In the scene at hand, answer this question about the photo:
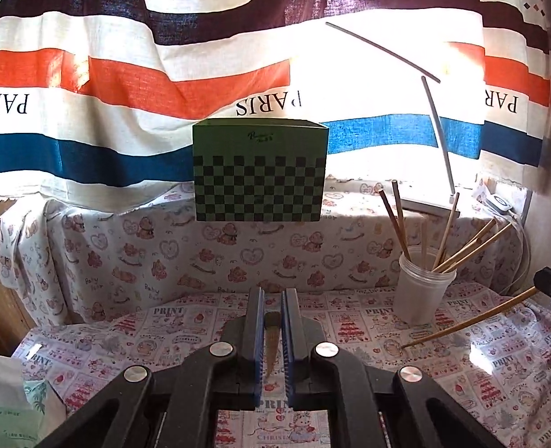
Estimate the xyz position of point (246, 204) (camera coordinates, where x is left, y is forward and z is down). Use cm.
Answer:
(4.0, 37.1, -2.6)

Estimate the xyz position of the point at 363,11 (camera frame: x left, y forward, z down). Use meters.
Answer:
(-0.163, 0.373, -0.386)

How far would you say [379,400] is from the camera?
0.064 metres

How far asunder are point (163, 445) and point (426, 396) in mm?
66

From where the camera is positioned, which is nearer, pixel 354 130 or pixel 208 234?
pixel 208 234

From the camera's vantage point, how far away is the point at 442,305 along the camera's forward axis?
0.429m

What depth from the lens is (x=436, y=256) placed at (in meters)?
0.409

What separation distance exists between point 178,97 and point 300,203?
24.0 cm

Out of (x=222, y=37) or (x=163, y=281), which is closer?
(x=222, y=37)

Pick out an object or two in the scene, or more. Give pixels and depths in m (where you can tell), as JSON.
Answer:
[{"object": "green checkered box", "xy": [259, 171], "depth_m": 0.352}, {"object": "wooden chopstick", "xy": [271, 342]}, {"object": "translucent plastic cup", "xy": [423, 286], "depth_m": 0.355}]

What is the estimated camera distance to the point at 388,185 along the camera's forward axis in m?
0.521

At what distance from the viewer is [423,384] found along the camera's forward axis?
0.060m

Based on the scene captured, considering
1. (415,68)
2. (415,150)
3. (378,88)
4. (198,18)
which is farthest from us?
(415,150)

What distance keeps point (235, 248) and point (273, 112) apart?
0.248 m

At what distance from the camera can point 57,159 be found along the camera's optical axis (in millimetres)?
316

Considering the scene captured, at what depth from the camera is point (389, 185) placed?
1.712ft

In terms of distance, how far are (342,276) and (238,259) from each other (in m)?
0.182

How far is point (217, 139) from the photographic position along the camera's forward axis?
328mm
